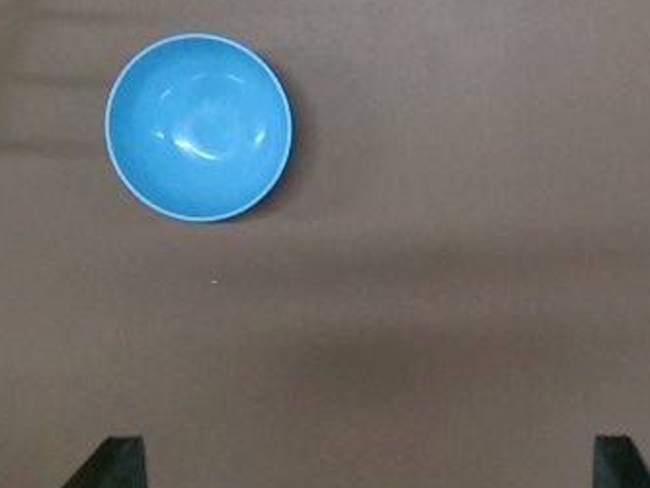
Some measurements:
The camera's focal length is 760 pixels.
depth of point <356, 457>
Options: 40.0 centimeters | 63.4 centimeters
63.4 centimeters
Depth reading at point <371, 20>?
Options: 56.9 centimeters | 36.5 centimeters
56.9 centimeters
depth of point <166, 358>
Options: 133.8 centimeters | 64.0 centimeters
64.0 centimeters
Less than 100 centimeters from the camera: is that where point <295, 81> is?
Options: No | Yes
Yes
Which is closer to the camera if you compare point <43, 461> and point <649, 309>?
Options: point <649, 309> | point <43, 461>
point <649, 309>
